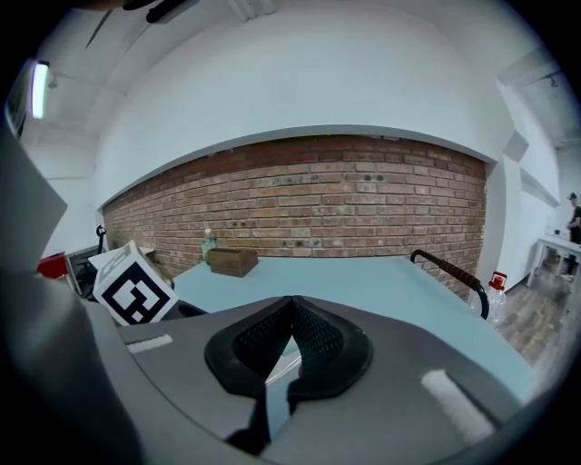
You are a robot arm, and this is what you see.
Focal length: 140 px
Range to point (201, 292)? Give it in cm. ~44.8 cm.
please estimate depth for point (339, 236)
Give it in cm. ~72.2 cm.
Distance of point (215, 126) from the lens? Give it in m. ~0.586 m.
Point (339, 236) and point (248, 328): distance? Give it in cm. ~71.7 cm.
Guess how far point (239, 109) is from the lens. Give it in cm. ~54.8 cm.
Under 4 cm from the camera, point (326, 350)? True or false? False.
